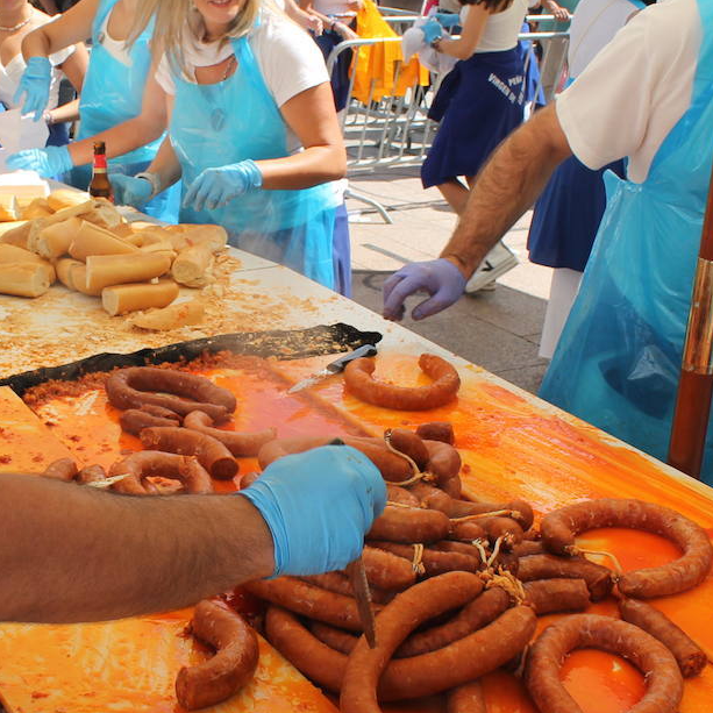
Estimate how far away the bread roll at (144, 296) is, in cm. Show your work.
Edge pixels: (101, 304), (179, 289)
Actual span: about 24.8 cm
Span in the image = sqrt((179 - 101)^2 + (304 - 289)^2) = 79 px
Focal length: about 1150 px
Depth = focal length * actual span / span in the image = 1150 * 24.8 / 79 = 361.0 cm
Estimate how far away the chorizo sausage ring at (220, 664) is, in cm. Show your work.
Edge pixels: (218, 600), (194, 712)
Actual span: about 17.9 cm
Span in the image = sqrt((218 - 194)^2 + (712 - 600)^2) = 115 px
Depth = focal length * actual span / span in the image = 1150 * 17.9 / 115 = 179.0 cm
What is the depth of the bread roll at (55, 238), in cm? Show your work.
Edge pixels: (68, 218), (50, 259)
Actual span: about 15.2 cm
Span in the image = sqrt((68 - 50)^2 + (259 - 218)^2) = 45 px
Depth = focal length * actual span / span in the image = 1150 * 15.2 / 45 = 388.4 cm
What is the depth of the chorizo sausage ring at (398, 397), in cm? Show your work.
Edge pixels: (344, 387), (460, 379)
Actual span: about 29.0 cm
Span in the image = sqrt((460 - 344)^2 + (387 - 379)^2) = 116 px
Depth = focal length * actual span / span in the image = 1150 * 29.0 / 116 = 287.5 cm
